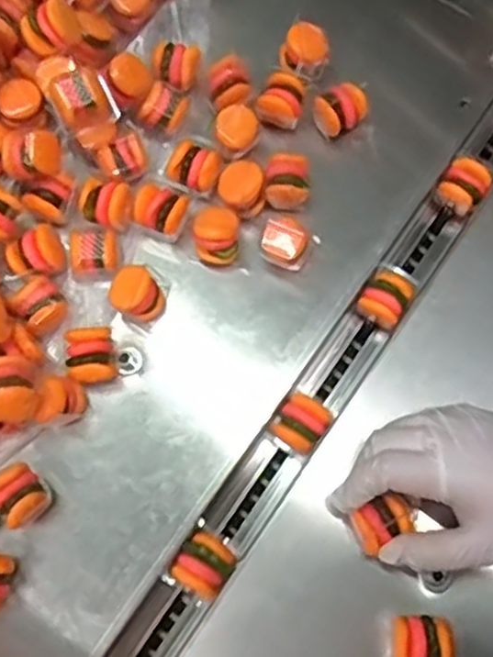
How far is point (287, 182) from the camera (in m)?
0.476
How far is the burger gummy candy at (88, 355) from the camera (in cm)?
45.6
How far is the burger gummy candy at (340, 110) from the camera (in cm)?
50.6
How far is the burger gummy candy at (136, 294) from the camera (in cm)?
46.6
